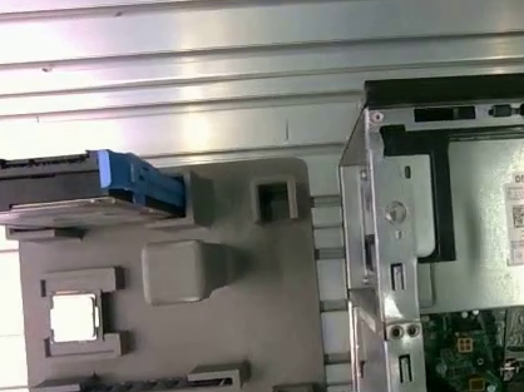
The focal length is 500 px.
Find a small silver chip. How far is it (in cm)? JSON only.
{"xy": [75, 318], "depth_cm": 35.1}
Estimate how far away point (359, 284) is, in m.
0.364
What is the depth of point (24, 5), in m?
0.382
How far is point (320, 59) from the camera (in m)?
0.385
